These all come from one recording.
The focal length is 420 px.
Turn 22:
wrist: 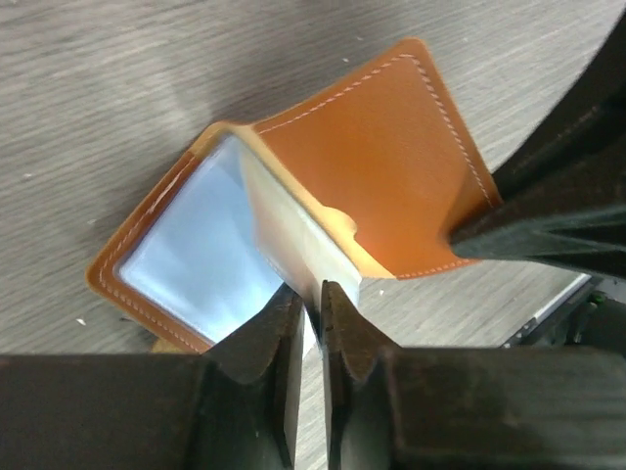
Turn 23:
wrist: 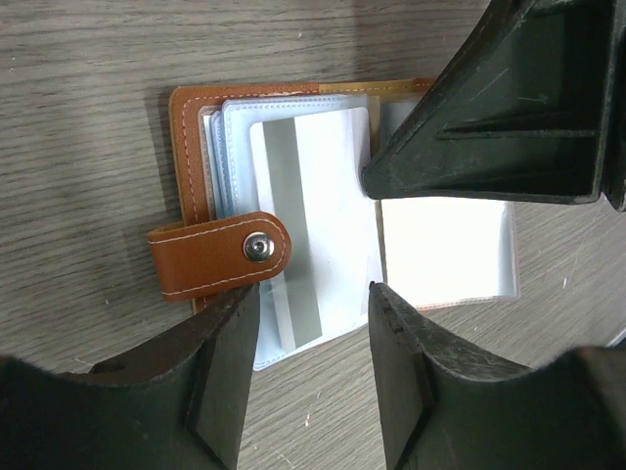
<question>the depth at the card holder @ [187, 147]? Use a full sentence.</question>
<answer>The estimated depth of the card holder @ [187, 147] from the camera is 5.1 in.</answer>
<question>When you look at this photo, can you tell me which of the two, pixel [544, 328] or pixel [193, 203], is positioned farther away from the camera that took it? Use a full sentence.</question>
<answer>Between pixel [544, 328] and pixel [193, 203], the object deeper in the scene is pixel [544, 328].</answer>
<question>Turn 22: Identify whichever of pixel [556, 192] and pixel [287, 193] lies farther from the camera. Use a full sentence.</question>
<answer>Between pixel [556, 192] and pixel [287, 193], the object deeper in the scene is pixel [287, 193].</answer>
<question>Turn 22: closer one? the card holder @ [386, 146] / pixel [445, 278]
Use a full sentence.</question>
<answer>In the depth comparison of the card holder @ [386, 146] and pixel [445, 278], the closer one is the card holder @ [386, 146].</answer>
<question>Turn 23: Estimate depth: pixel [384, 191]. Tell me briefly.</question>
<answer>From the lens, pixel [384, 191] is about 6.5 in away.</answer>
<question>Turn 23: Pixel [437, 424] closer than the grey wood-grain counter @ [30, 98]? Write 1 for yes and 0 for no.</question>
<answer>1</answer>
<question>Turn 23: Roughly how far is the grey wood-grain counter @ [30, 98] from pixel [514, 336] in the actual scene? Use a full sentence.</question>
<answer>The actual distance between the grey wood-grain counter @ [30, 98] and pixel [514, 336] is close to 11.4 in.</answer>
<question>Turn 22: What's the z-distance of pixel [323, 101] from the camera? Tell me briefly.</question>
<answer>In camera coordinates, pixel [323, 101] has a depth of 4.7 in.</answer>
